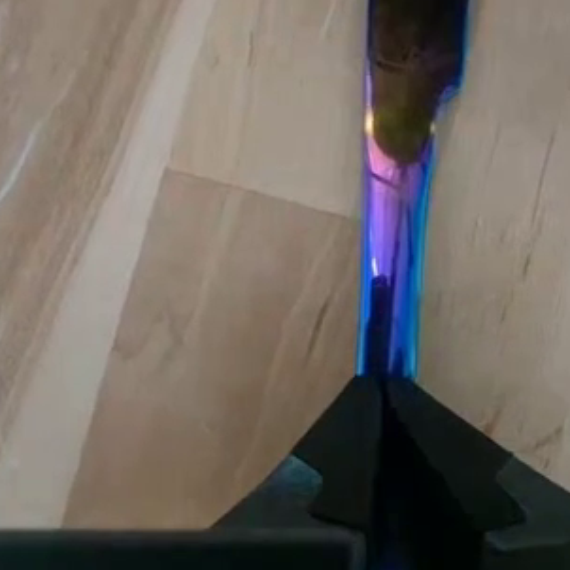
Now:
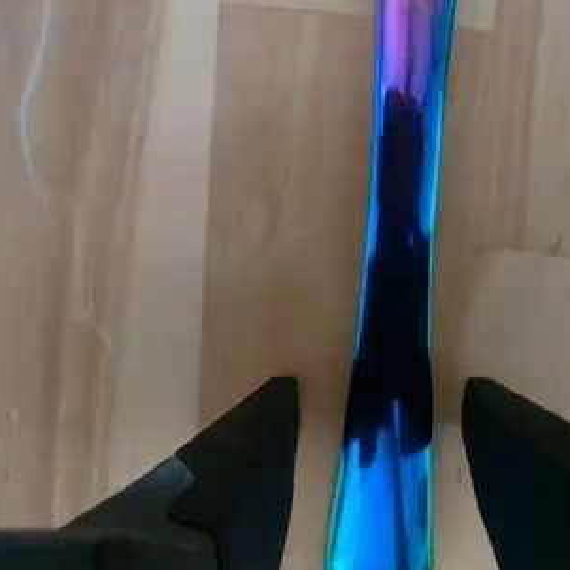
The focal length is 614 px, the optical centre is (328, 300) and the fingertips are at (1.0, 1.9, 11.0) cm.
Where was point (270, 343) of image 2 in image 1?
[146, 460]
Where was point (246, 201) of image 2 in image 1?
[152, 327]
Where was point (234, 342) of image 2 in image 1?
[114, 453]
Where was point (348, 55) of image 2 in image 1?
[261, 227]
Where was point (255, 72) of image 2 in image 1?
[182, 226]
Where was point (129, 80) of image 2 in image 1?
[78, 212]
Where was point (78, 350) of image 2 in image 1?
out of view
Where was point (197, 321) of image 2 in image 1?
[84, 427]
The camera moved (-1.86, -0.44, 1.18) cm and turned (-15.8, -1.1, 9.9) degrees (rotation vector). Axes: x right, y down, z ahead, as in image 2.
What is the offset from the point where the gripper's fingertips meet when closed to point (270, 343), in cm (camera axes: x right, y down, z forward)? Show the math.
Same point in image 1: (146, 460)
Lens distortion: small
Corrected for the turn = (146, 460) rotated by (15.8, 1.1, -9.9) degrees = (180, 314)
Disparity in x = 180 - 270 = -90 px
Pixels from centre = 180 - 328 = -148 px
Depth = (focal length * move right - pixels from centre * move ahead) / disparity = (614 * (-1.86) - (-148) * 1.18) / (-90) = (-1142.04 - (-174.64)) / (-90) = -967.4 / (-90) = 10.7 cm
Right of the camera = (x - centre x) * depth / focal length = (270 - 328) * 10.7 / 614 = -1.0 cm
Down from the camera = (y - centre y) * depth / focal length = (343 - 300) * 10.7 / 614 = 0.7 cm
From the fingertips = (right, down, depth) - fingertips = (-1.0, 0.7, 10.7) - (1.0, 1.9, 11.0) = (-2.0, -1.2, -0.3) cm
Would the fingertips close on that exact spot? maybe
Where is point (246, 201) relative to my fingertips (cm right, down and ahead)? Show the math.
Same point in image 1: (152, 327)
Lens distortion: small
Corrected for the turn = (152, 327) rotated by (15.8, 1.1, -9.9) degrees = (154, 186)
Disparity in x = 154 - 246 = -92 px
Pixels from centre = 154 - 328 = -174 px
Depth = (focal length * move right - pixels from centre * move ahead) / disparity = (614 * (-1.86) - (-174) * 1.18) / (-92) = (-1142.04 - (-205.32)) / (-92) = -936.72 / (-92) = 10.2 cm
Right of the camera = (x - centre x) * depth / focal length = (246 - 328) * 10.2 / 614 = -1.4 cm
Down from the camera = (y - centre y) * depth / focal length = (201 - 300) * 10.2 / 614 = -1.6 cm
From the fingertips = (right, down, depth) - fingertips = (-1.4, -1.6, 10.2) - (1.0, 1.9, 11.0) = (-2.4, -3.5, -0.8) cm
Would the fingertips close on that exact spot? no
